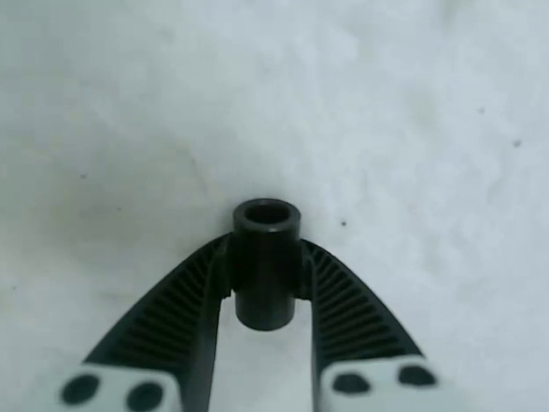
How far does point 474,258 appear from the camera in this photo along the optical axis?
0.12 meters

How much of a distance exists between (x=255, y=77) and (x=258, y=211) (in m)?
0.04

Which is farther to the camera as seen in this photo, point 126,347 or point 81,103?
point 81,103

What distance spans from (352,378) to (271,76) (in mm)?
73

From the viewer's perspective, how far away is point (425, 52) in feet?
0.32

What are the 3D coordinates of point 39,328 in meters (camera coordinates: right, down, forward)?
(-0.079, 0.041, 0.135)

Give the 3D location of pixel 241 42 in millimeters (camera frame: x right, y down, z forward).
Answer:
(-8, -41, 99)

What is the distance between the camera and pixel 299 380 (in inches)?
5.76

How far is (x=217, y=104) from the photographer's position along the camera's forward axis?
0.346ft

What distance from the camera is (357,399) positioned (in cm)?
7.3

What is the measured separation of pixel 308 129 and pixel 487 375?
110 mm

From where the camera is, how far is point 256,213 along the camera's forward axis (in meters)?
0.12

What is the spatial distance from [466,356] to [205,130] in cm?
11.6

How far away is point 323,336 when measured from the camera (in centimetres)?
8.8

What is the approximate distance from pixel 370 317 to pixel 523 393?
9.7 centimetres

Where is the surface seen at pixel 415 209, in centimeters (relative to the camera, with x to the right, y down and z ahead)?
(4.1, 0.1, 11.5)

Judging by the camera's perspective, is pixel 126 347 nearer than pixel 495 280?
Yes

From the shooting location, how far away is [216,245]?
0.12 metres

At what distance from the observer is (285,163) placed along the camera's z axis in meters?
0.11

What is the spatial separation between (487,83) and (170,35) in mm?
81
